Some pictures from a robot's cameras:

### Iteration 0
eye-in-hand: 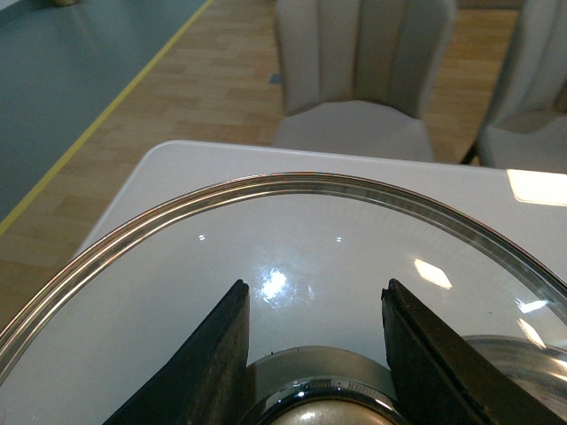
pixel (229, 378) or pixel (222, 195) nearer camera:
Pixel (229, 378)
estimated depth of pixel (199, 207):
7 inches
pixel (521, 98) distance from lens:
40 inches
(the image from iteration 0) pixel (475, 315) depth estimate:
6 inches

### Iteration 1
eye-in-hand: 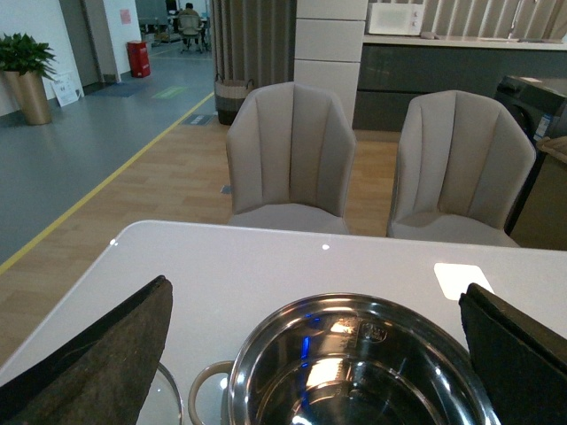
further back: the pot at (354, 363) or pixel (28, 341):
Pixel (28, 341)

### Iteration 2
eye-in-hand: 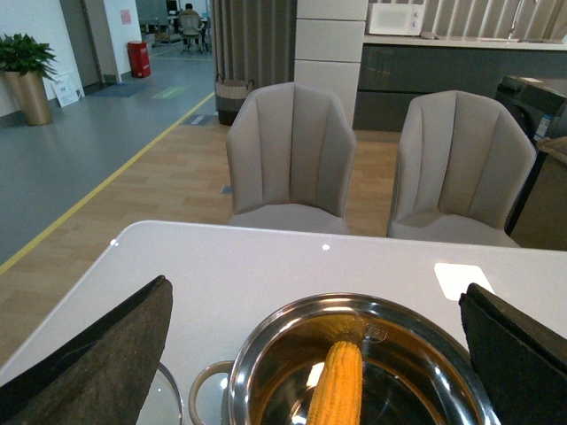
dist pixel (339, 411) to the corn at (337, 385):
1 inch
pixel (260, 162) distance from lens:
55 inches
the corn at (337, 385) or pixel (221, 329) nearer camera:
The corn at (337, 385)
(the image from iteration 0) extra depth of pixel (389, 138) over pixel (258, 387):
38 inches
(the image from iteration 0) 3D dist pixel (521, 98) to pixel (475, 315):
44 inches
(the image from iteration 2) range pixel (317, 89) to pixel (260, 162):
14 inches
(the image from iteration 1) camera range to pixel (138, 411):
3 inches
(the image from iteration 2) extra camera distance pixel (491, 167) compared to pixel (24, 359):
31 inches
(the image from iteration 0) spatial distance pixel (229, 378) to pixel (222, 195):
4 inches
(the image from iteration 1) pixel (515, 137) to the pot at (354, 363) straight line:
46 inches
